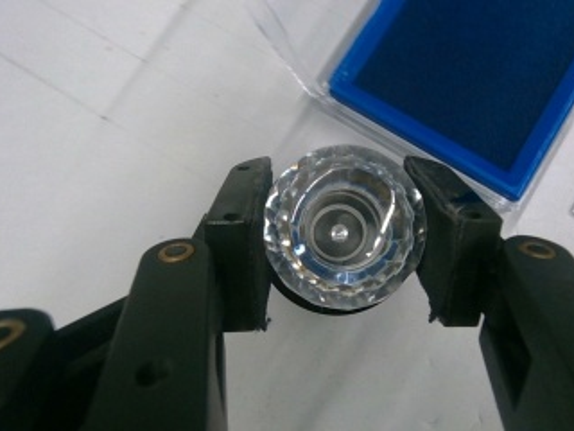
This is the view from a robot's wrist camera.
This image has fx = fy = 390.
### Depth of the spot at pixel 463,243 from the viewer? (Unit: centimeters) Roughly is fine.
8

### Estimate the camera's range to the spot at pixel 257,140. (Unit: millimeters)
163

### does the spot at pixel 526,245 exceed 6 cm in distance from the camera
Yes

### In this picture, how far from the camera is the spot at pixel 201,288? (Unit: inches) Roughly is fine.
3

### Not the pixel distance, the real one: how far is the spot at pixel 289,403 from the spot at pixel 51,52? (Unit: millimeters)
181

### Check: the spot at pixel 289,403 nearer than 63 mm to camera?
No

